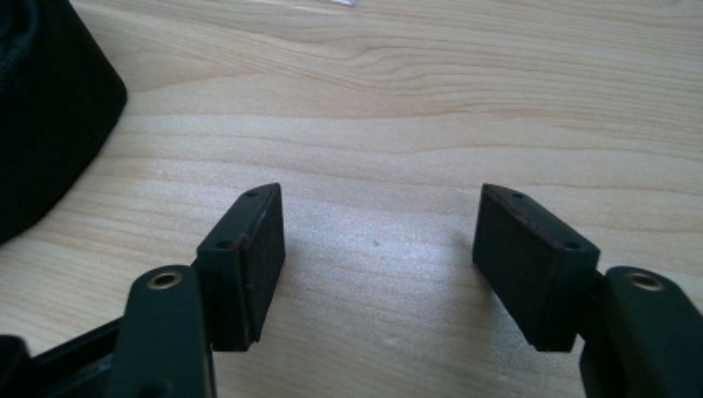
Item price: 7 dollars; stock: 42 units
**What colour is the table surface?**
The table surface is light beige.

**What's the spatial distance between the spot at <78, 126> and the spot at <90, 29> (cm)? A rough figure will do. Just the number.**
7

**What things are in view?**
A wood-grain surface, two gripper jaws, part of a dark fabric-like item and a tiny piece of something at the top edge are in view.

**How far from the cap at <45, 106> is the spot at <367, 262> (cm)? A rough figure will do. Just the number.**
11

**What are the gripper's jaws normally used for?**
They are normally used for grasping and holding objects.

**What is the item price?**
The item price is 7 dollars.

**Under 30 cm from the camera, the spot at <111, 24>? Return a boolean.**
true

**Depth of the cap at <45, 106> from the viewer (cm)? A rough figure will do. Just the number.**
10

